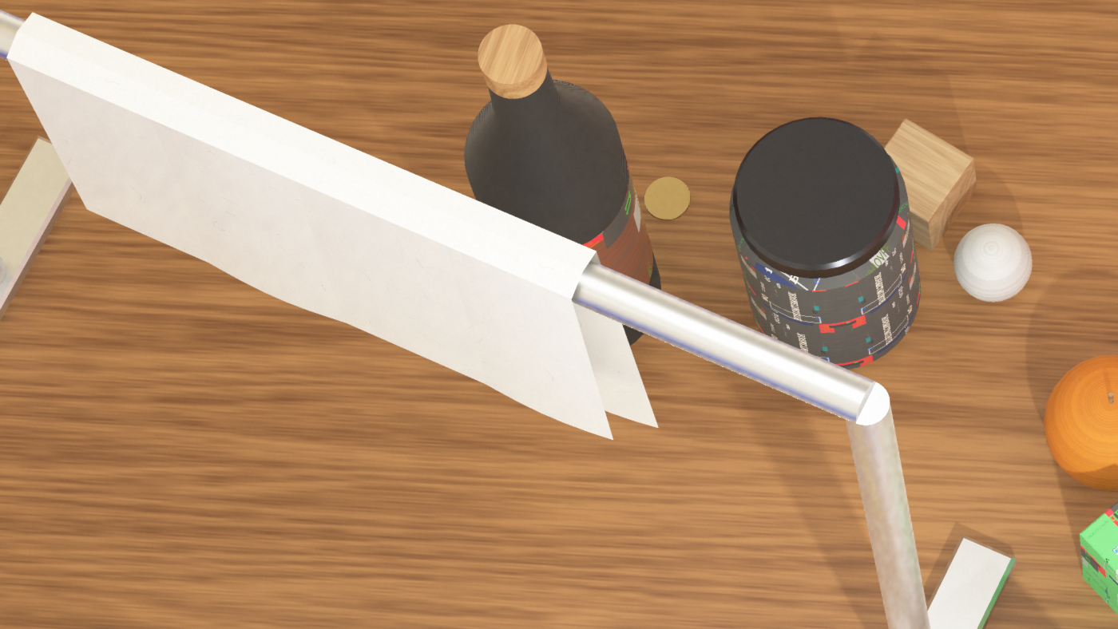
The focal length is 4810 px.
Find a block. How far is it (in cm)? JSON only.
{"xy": [931, 179], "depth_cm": 244.2}
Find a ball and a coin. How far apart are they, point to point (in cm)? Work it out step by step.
Ball: at (993, 263), depth ≈ 242.5 cm
Coin: at (667, 199), depth ≈ 249.9 cm
Gap in the image plane ≈ 16.6 cm
Depth gap = 249.9 - 242.5 = 7.4 cm
Total distance = √(gap in the image plane² + depth gap²) = √(16.6² + 7.4²) = 18.2 cm
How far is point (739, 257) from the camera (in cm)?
238.0
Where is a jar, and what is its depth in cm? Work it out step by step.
Position in the image: (826, 241)
Edges: (739, 261), (911, 226)
Span in the image = √((911 - 739)² + (261 - 226)²) = 176 px
Real span ≈ 8.5 cm
Depth = focal length · real span / span in the image = 4810 · 8.5 / 176 = 232.3 cm
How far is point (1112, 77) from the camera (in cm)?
249.5
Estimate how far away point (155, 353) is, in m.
2.507
